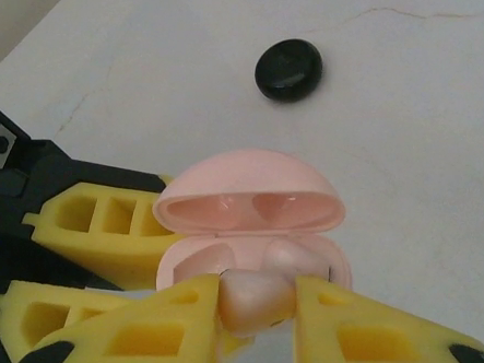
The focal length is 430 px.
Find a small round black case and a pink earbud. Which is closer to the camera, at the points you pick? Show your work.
Small round black case: pixel (288, 70), depth: about 29.6 cm
Pink earbud: pixel (256, 300), depth: about 8.3 cm
Compare the depths: 8.3 < 29.6
Answer: pink earbud
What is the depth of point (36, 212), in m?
0.12
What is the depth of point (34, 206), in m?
0.12
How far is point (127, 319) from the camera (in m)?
0.07
